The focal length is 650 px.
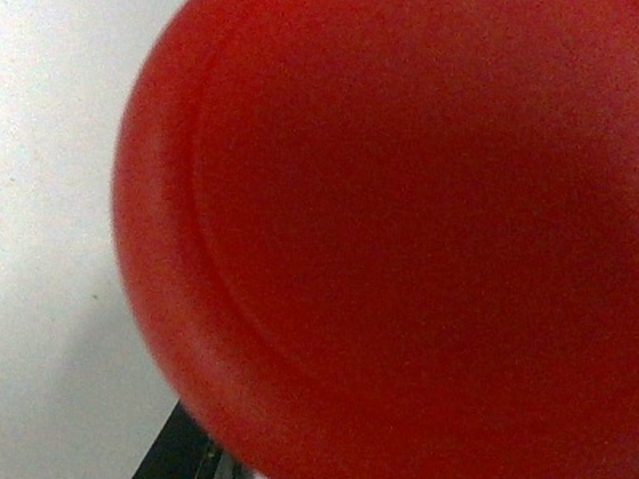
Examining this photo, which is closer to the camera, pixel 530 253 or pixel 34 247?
pixel 530 253

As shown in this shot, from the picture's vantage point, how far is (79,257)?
0.352 ft

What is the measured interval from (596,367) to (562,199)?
15mm

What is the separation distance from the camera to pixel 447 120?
58 mm

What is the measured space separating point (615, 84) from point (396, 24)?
0.020 metres

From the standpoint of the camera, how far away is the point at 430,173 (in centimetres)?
5.7

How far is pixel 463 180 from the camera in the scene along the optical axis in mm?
58

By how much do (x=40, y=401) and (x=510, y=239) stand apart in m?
0.081

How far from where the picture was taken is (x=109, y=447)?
0.338ft

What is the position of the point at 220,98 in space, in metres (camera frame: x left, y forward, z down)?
(0.009, 0.056, -0.012)

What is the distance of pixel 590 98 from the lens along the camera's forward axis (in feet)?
0.190

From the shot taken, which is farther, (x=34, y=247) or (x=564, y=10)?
(x=34, y=247)

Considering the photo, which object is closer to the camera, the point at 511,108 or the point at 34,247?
the point at 511,108

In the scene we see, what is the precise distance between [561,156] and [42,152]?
88mm

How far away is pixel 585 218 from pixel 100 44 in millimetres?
92

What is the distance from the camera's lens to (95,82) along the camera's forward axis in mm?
113

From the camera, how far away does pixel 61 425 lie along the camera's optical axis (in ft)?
0.339

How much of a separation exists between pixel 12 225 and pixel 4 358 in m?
0.022

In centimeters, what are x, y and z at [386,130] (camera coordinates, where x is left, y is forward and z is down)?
(-0.6, 5.7, -1.0)

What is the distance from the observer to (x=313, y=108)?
0.187 ft

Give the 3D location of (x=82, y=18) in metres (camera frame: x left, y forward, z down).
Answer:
(0.044, 0.116, -0.041)
